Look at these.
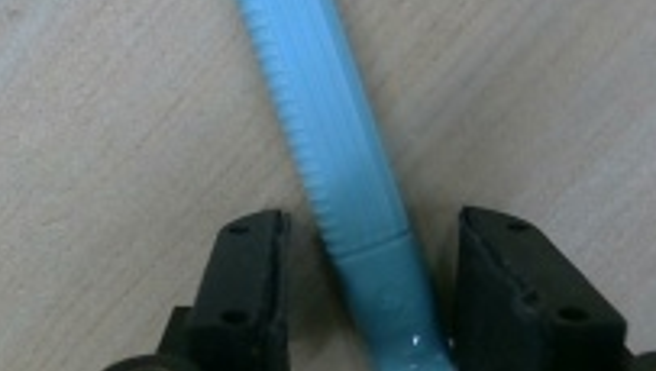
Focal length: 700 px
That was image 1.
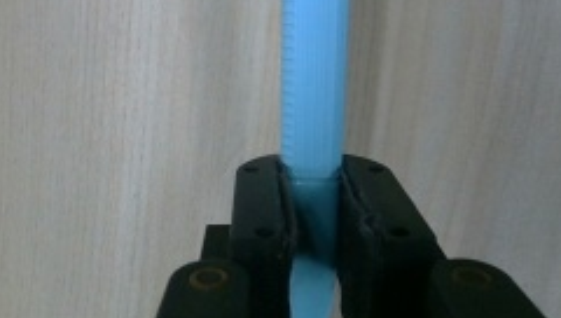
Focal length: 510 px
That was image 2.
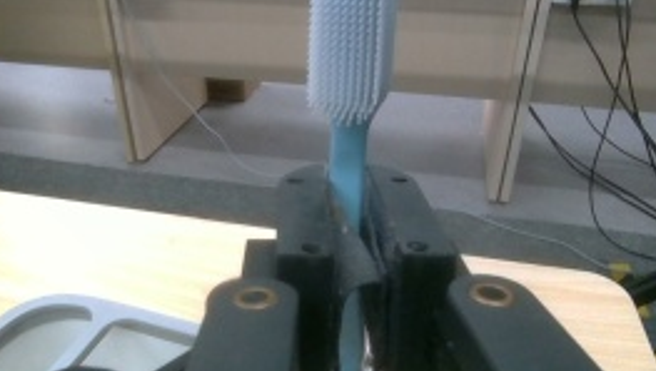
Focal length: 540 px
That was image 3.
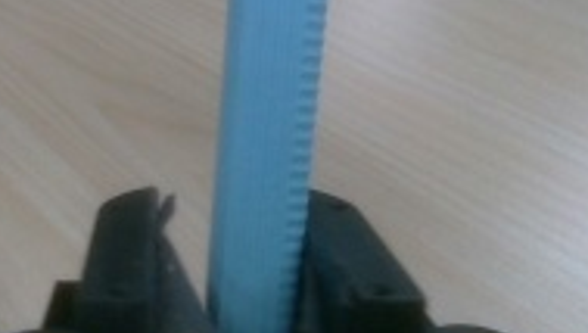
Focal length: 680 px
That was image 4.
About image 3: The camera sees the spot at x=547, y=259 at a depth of 141.8 centimeters.
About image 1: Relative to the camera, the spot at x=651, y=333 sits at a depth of 11.2 centimeters.
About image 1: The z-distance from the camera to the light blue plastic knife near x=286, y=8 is 9.1 centimeters.
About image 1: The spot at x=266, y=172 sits 10.5 centimeters from the camera.
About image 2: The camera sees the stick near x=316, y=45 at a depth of 7.8 centimeters.
